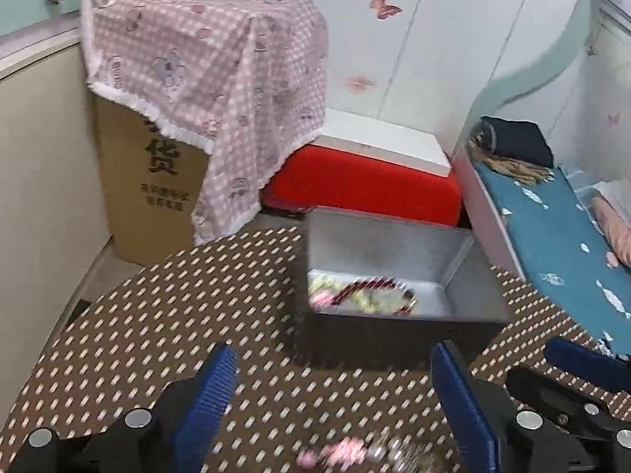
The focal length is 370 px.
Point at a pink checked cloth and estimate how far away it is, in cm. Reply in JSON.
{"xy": [222, 60], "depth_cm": 65.1}
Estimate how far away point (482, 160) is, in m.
1.343
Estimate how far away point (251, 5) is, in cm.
72.4
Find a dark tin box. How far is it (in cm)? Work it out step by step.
Location: (460, 306)
Opposite edges: (401, 369), (405, 220)
Span in pixels = √((405 - 401)² + (369 - 220)²) = 149 px
Actual span ≈ 11.4 cm
Depth = focal length · actual span / span in pixels = 370 · 11.4 / 149 = 28.3 cm
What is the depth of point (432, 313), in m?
0.309
